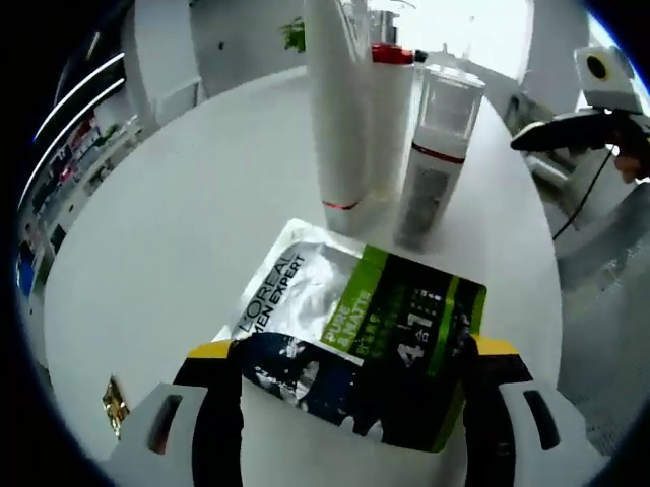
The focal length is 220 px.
Need depth of the tall white tube at pixel <335, 101> from the camera. Use centimeters. Answer in JSON.
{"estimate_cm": 9}
Would you say the red-capped bottle at pixel <391, 112> is behind the round white table at pixel <183, 223>, depth-wise, from the camera's view? Answer in JSON.
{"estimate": false}
Could you estimate how far the surface at <440, 357> is from the camera, in centimeters? Answer in JSON.
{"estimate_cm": 11}
The surface at <205, 160> or the surface at <223, 232>, farther from camera? Answer in JSON.
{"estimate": "surface at <205, 160>"}
Of the two, the surface at <450, 235> and the surface at <489, 158>, which one is farther back? Answer in JSON.
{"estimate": "surface at <489, 158>"}
How far away from the viewer does the surface at <465, 250> sit, in centimeters? Answer in JSON.
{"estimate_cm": 16}
How far from the camera would you say the surface at <502, 261> is, in centimeters? Answer in JSON.
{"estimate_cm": 15}
